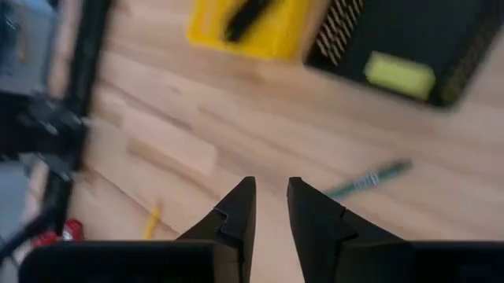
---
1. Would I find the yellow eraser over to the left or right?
right
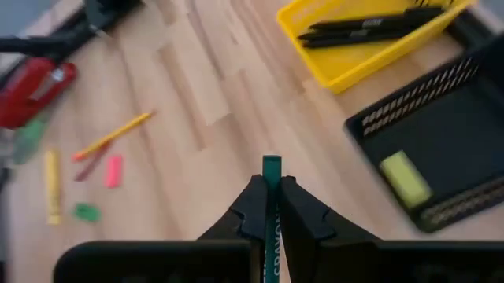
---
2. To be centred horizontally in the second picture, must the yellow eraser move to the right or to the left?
left
